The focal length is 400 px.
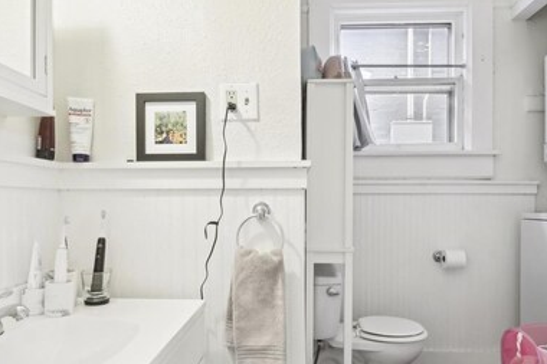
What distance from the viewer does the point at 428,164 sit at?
2394mm

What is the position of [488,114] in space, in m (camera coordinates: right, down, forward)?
(1.27, -0.39, 2.37)

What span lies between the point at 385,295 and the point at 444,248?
45 centimetres

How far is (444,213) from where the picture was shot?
236 cm

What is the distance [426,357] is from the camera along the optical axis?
2321 millimetres

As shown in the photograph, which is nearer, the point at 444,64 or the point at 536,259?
the point at 536,259

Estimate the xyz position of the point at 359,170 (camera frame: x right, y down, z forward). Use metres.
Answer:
(0.52, -0.06, 2.44)

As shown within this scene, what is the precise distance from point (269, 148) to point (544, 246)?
1640 mm

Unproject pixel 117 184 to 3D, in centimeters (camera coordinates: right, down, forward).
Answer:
(-48, 1, 126)

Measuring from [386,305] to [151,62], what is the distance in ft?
6.11

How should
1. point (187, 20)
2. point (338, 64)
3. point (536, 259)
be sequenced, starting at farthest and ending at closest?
point (536, 259), point (338, 64), point (187, 20)

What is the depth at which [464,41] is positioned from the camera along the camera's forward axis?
247 cm

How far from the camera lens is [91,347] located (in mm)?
936

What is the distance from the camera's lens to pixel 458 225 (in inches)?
92.7

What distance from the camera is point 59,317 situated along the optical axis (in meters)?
1.00

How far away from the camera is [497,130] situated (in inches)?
93.8

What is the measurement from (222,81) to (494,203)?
1859 millimetres

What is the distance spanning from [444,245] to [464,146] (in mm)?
617

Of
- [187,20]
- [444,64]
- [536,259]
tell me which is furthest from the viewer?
[444,64]

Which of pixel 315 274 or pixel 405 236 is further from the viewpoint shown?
pixel 405 236

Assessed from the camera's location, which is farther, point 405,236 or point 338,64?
point 405,236

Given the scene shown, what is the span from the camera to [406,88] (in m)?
2.59

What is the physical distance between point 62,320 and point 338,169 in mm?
1037
